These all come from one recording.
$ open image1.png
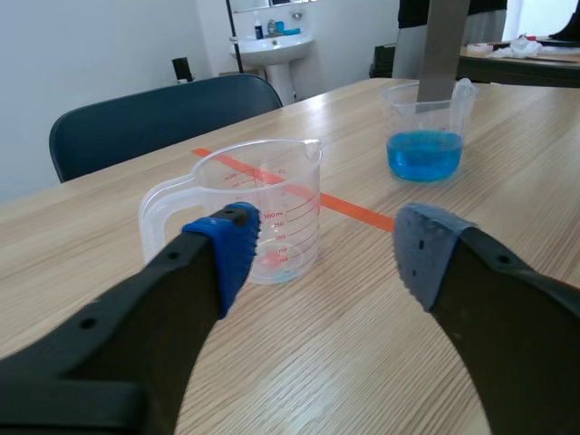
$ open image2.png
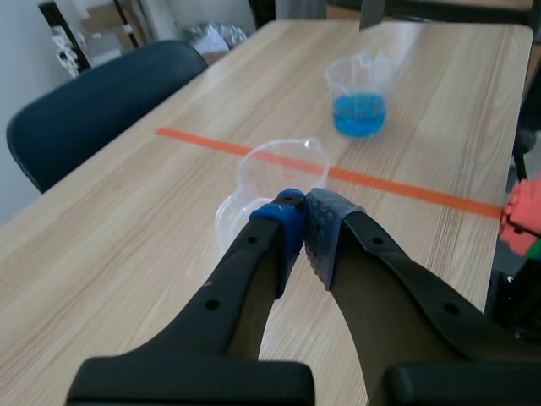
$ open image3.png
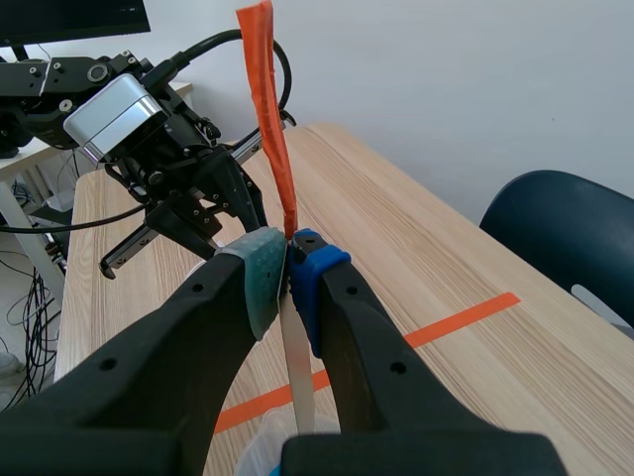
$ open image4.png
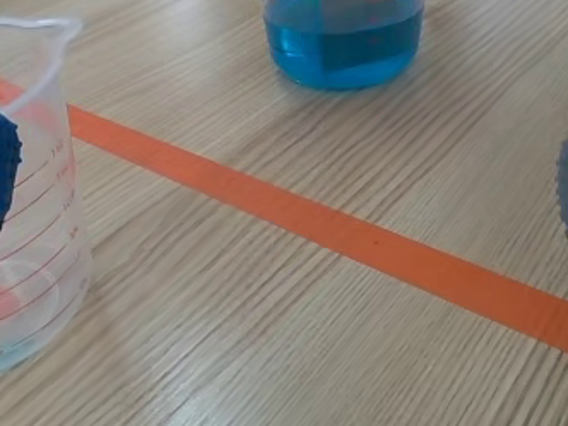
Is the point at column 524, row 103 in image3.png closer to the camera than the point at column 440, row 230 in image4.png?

No.

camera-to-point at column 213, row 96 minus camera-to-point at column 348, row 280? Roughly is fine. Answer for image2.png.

570 millimeters.

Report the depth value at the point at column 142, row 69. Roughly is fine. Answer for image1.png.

2189 millimeters.

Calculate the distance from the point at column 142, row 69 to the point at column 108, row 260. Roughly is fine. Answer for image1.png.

2248 millimeters.

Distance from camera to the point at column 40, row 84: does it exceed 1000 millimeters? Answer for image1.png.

Yes.

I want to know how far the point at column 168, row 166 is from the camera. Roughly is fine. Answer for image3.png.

274 millimeters.

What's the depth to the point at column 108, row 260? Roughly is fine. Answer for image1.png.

321 millimeters.

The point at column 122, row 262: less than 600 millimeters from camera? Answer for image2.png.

Yes.

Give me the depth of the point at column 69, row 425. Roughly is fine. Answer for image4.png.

185 millimeters.

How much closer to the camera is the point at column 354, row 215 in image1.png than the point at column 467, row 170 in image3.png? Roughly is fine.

687 millimeters.

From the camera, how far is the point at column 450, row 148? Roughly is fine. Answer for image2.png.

446 millimeters.

